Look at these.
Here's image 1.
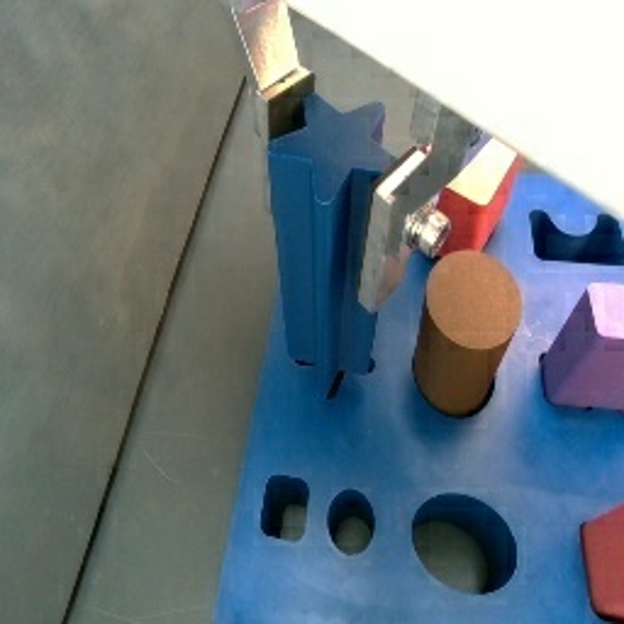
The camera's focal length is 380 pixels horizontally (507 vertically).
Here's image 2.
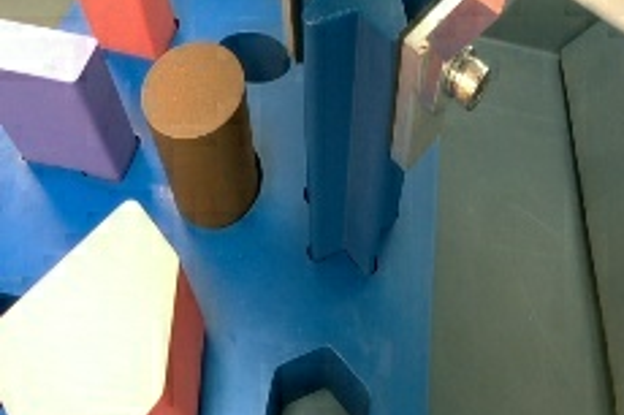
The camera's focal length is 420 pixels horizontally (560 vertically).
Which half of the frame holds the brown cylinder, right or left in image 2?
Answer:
left
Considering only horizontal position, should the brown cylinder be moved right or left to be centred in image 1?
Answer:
left
